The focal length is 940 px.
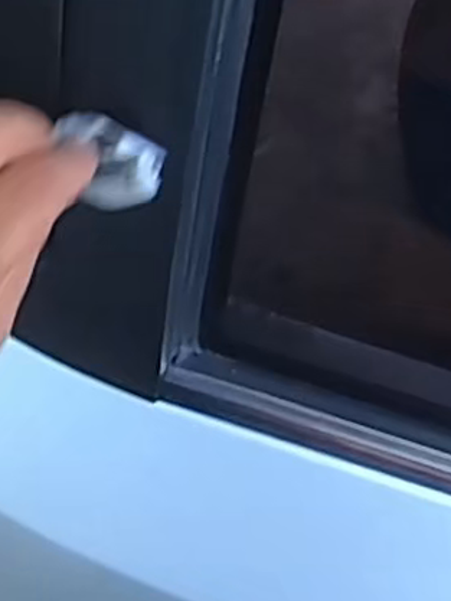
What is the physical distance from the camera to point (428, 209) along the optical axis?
1749mm

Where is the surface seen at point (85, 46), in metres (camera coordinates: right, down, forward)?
(-0.049, -0.090, 0.324)

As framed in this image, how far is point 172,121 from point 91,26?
0.045 meters

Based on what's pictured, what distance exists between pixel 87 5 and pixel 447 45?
140.1cm

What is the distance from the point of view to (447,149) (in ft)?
5.487

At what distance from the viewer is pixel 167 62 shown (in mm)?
323

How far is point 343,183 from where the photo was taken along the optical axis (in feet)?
6.878

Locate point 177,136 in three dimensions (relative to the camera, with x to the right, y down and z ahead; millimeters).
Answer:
(-17, -60, 337)

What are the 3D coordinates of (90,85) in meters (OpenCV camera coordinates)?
(-0.049, -0.078, 0.332)

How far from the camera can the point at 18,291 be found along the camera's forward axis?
12.28 inches

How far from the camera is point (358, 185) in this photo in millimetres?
2095

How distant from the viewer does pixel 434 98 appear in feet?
5.491

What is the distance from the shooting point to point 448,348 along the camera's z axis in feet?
2.035

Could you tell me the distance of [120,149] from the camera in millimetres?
322

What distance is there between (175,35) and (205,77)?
18mm
